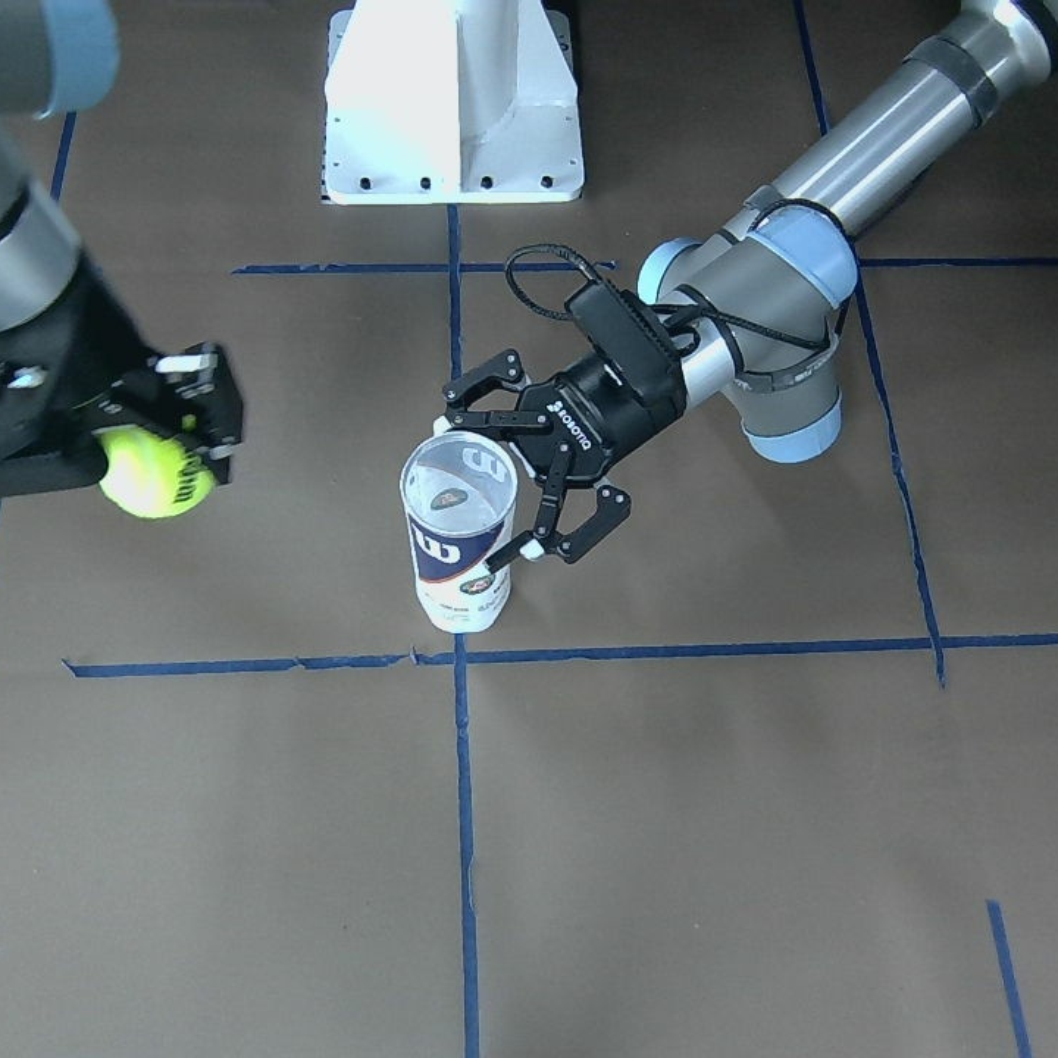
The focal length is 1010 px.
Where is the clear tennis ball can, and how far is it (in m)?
(460, 488), 0.756 m
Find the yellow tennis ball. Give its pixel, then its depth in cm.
(149, 475), 56.9 cm
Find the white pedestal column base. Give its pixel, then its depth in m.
(470, 102), 0.991 m
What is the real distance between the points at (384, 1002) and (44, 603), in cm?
42.1
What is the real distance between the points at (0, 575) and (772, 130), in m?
0.88
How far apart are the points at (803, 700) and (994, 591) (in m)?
0.20
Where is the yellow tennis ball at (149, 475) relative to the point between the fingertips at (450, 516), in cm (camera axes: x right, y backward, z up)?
-15.9, 12.2, 2.1
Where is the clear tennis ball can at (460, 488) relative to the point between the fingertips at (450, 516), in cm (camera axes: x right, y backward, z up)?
0.3, -6.4, 2.2
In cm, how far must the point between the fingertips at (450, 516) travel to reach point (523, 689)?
19.6
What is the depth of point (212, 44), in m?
1.10
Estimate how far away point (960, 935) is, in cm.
75.8
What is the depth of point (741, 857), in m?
0.78
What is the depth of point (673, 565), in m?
0.88
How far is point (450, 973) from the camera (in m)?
0.73
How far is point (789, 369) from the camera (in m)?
0.72
